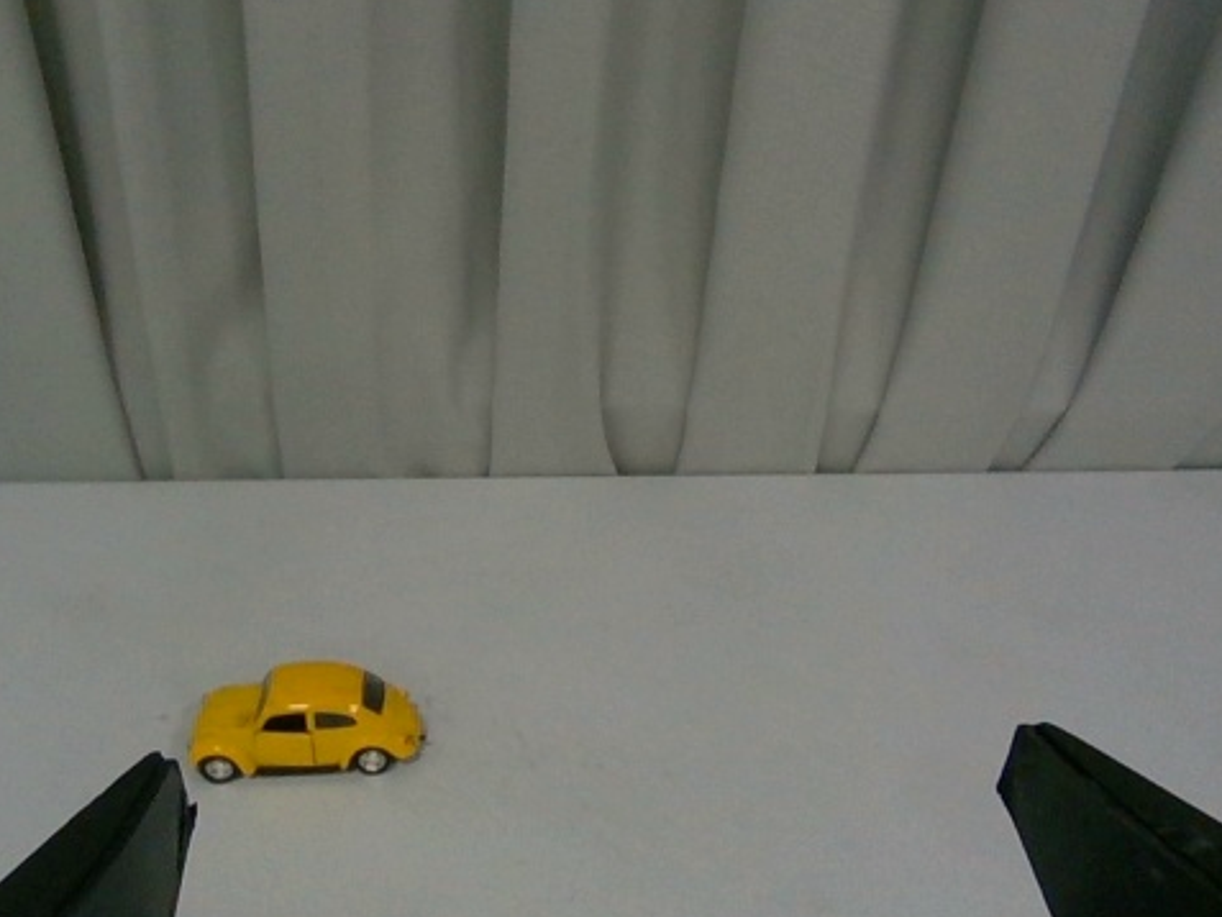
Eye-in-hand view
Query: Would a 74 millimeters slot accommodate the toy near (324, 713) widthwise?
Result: Yes
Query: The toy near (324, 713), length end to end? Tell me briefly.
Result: 96 millimeters, roughly.
